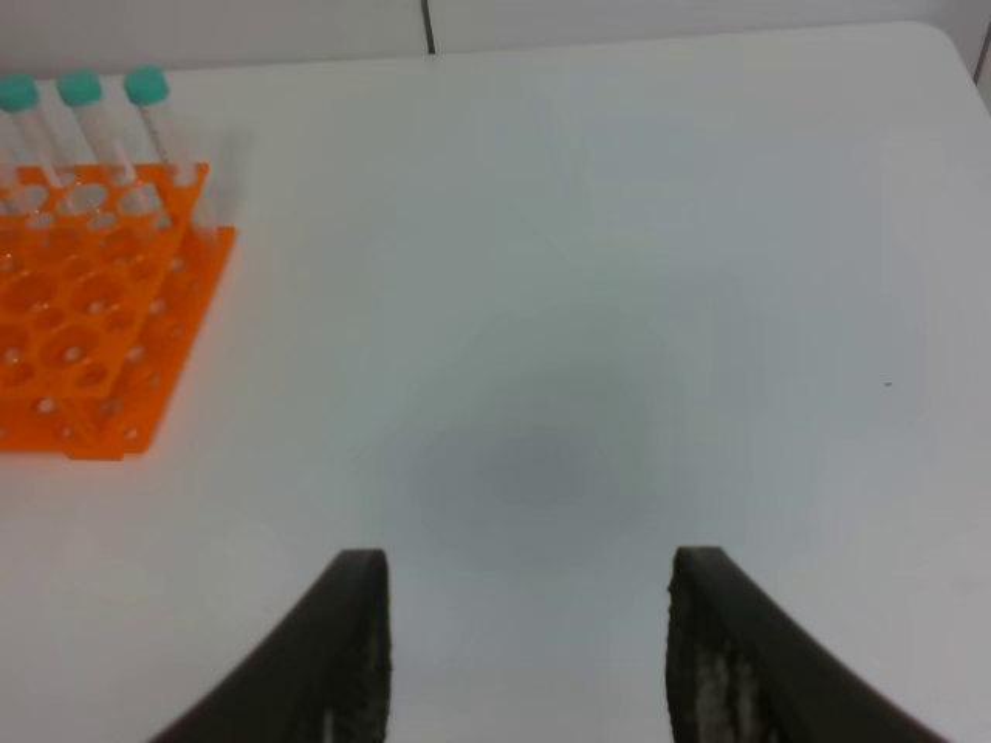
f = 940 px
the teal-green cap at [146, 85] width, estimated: 0.7in.
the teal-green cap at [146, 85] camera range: 18.5in.
